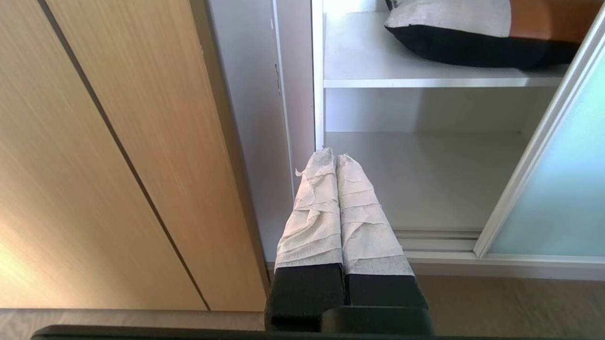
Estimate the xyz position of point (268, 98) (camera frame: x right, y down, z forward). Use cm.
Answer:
(-5.7, -12.0, 52.5)

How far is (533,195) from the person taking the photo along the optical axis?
67.2 centimetres

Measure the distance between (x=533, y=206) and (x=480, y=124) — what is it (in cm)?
61.8

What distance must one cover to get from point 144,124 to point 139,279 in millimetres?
463

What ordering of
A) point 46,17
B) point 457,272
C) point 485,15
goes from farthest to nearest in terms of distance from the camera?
point 457,272, point 485,15, point 46,17

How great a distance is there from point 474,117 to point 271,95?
99.3cm

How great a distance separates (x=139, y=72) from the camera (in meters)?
0.38

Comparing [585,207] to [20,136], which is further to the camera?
[585,207]

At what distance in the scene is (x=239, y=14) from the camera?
442mm

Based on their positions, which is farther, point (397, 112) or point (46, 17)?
point (397, 112)

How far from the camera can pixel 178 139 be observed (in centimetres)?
44.2

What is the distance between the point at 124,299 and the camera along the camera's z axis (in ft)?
2.61

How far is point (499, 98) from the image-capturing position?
1141 millimetres

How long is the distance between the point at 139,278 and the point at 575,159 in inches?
38.01

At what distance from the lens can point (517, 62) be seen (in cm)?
59.1

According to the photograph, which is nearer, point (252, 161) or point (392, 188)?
point (252, 161)

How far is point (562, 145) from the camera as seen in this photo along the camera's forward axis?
0.59 m

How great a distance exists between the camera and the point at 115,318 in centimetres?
83.0

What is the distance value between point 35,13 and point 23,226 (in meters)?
0.46

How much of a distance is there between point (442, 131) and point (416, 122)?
124mm

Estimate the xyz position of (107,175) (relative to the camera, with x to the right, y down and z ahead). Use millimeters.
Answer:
(-313, 8, 497)

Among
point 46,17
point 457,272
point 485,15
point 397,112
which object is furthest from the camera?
point 397,112

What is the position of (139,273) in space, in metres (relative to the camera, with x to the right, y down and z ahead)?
(-0.372, 0.238, 0.703)
